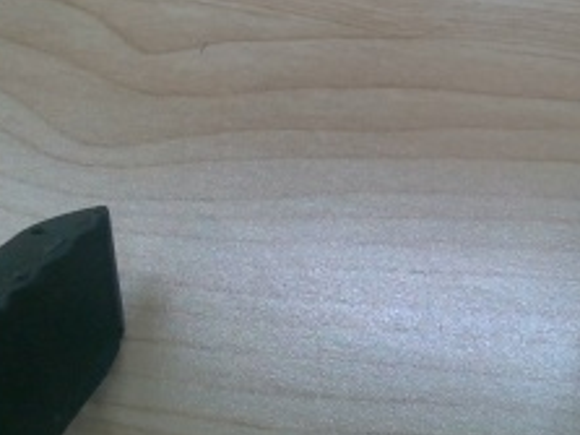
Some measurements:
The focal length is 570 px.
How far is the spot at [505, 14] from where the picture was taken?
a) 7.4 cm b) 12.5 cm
b
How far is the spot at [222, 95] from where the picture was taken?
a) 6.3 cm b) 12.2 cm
b
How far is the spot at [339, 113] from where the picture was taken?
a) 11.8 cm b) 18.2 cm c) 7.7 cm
a
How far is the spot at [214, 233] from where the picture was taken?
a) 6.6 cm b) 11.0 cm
b
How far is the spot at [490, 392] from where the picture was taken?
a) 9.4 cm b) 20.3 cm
a
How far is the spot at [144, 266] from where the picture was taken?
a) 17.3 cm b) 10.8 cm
b
